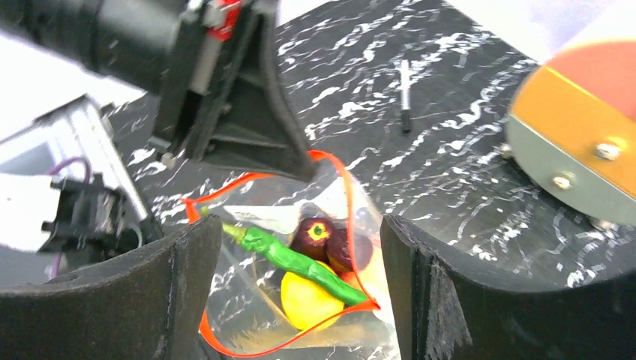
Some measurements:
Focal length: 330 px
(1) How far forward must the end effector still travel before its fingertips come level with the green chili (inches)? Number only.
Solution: 2.6
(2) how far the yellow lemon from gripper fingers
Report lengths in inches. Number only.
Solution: 8.3
